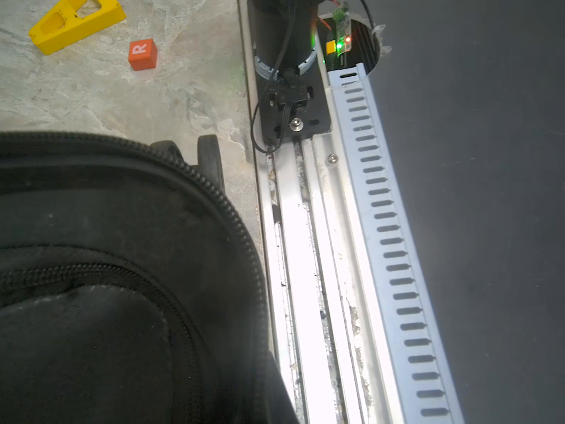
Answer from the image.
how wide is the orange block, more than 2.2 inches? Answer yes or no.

No.

